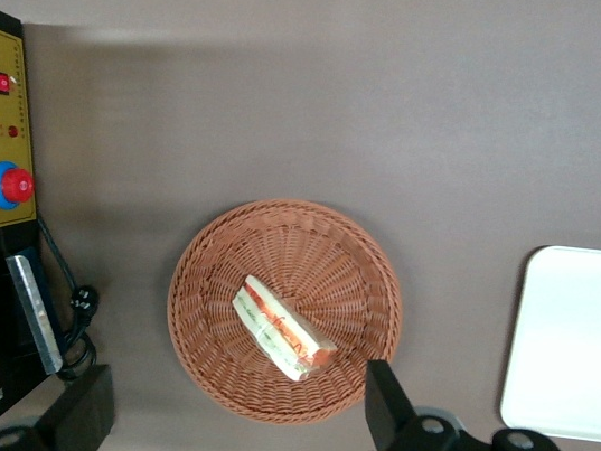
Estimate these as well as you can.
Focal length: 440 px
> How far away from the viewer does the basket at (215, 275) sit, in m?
Approximately 0.580 m.
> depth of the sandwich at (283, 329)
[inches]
Approximately 19.5 in.
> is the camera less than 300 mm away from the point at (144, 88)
No.
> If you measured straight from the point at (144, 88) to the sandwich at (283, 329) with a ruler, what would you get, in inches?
Approximately 13.9 in.
